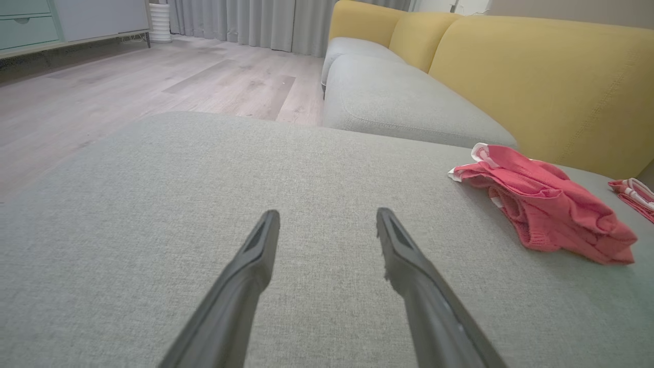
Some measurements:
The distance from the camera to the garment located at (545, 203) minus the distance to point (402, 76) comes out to -32.9 in.
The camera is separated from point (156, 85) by 61.7 in.
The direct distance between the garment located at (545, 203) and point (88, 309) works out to 15.6 in.
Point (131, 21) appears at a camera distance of 82.1 in.
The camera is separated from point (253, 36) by 129.4 in.
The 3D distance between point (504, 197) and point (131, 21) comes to 119.7 in.
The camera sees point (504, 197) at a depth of 11.6 in.
